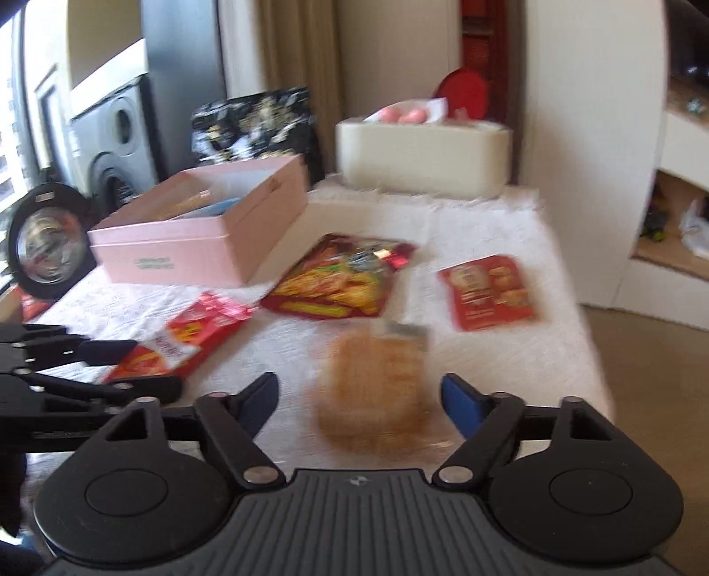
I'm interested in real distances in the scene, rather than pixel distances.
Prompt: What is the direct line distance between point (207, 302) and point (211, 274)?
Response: About 3.7 cm apart.

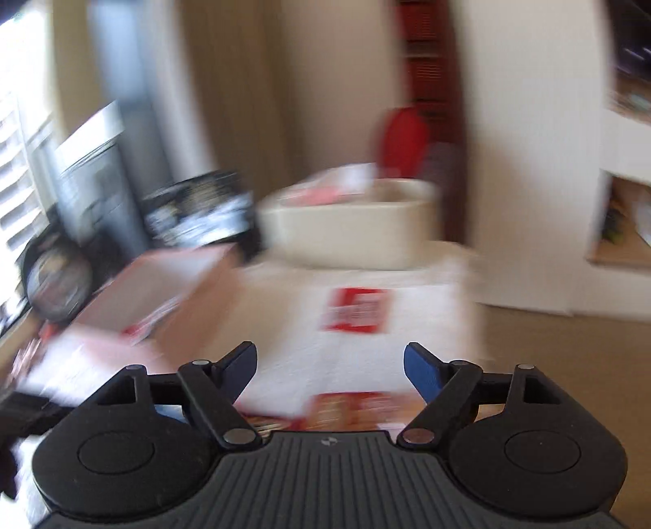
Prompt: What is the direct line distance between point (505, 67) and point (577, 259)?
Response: About 66.0 cm apart.

